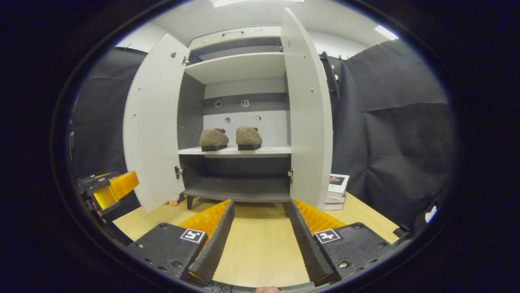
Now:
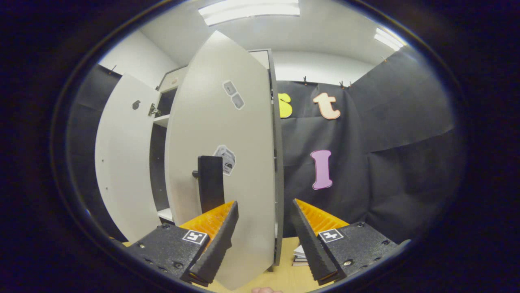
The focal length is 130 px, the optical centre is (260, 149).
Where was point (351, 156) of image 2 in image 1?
[348, 113]
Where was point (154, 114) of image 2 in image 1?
[185, 64]
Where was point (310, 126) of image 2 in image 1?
hidden
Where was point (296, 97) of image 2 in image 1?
hidden
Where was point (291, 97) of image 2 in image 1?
hidden
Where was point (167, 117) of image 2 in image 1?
[201, 63]
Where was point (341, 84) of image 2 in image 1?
[339, 57]
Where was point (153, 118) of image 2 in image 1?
[185, 66]
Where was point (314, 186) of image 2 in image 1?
hidden
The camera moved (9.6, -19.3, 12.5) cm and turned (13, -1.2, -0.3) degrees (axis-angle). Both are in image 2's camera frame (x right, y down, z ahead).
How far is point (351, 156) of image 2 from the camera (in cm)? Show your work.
Same point in image 1: (348, 113)
Lens distortion: too large to triangulate
Depth ≈ 77.7 cm
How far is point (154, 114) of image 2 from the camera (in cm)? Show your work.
Same point in image 1: (185, 64)
Lens distortion: too large to triangulate
Depth ≈ 39.1 cm
